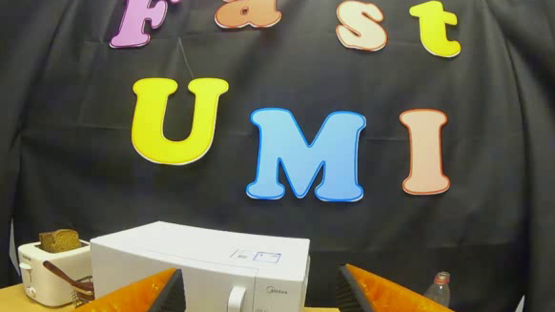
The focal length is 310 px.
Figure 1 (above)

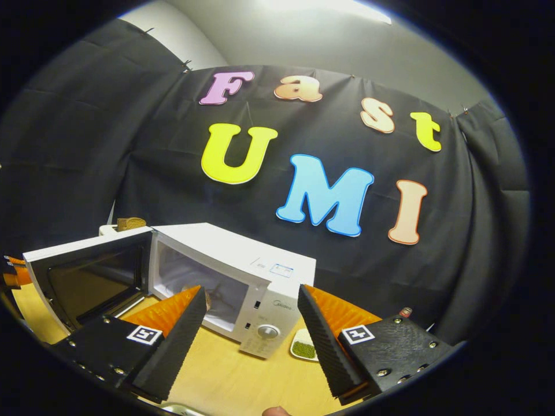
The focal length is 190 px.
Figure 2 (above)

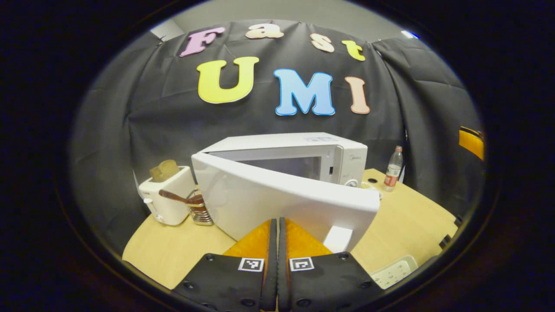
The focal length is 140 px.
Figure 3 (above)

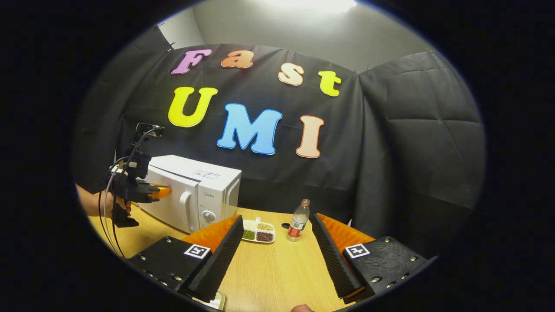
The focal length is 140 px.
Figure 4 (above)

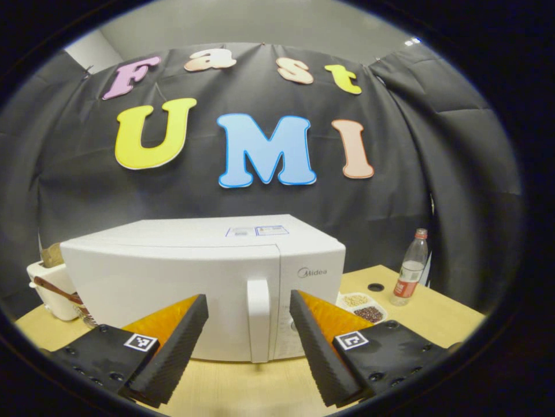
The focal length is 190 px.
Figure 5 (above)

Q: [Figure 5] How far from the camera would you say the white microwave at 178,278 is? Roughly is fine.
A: 17 centimeters
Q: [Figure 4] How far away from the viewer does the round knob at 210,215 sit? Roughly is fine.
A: 35 centimeters
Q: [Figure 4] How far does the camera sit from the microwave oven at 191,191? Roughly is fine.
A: 33 centimeters
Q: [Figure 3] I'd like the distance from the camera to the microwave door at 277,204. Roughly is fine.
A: 15 centimeters
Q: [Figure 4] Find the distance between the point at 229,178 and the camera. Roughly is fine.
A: 47 centimeters
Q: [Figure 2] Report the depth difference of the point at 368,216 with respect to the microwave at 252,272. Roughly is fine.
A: 39 centimeters
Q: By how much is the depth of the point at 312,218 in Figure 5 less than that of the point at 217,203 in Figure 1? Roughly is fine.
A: 23 centimeters
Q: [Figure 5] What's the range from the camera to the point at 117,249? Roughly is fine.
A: 16 centimeters
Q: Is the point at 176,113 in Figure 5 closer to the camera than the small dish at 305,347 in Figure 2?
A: no
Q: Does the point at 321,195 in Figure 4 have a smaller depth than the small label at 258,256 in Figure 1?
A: no
